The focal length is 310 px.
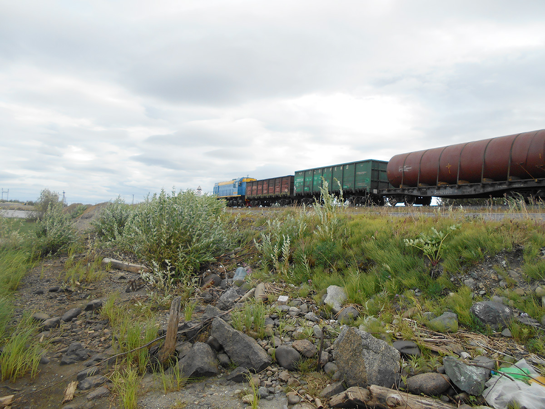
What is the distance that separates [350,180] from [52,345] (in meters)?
17.9

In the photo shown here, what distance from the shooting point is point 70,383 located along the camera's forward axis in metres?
3.15

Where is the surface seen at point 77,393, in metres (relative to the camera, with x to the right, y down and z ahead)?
(-1.92, 1.86, 3.04)

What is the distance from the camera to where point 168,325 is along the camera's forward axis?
3.45 meters

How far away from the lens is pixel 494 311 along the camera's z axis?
3.26m

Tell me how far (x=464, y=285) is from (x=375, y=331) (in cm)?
141

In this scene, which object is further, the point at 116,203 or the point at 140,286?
the point at 116,203

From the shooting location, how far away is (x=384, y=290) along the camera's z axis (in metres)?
4.17

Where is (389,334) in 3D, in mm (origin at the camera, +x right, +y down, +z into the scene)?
(1262, 1393, 3314)

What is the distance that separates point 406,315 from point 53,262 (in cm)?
828

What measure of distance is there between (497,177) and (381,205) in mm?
7656

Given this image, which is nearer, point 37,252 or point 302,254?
point 302,254

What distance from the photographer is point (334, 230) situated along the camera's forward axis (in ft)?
19.7

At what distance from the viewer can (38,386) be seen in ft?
10.4

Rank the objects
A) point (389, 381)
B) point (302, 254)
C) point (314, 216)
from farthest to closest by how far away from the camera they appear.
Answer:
1. point (314, 216)
2. point (302, 254)
3. point (389, 381)

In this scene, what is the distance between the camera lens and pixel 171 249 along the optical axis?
5.71 metres

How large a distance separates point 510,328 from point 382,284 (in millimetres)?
1470

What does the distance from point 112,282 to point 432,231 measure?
6.02 meters

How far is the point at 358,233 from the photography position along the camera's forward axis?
5.70 metres

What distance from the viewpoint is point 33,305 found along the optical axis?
511 cm

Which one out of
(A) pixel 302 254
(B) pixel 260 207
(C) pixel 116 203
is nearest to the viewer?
(A) pixel 302 254

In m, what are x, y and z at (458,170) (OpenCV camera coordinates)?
(8.31, -1.51, 13.75)

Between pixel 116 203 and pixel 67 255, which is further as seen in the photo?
pixel 116 203
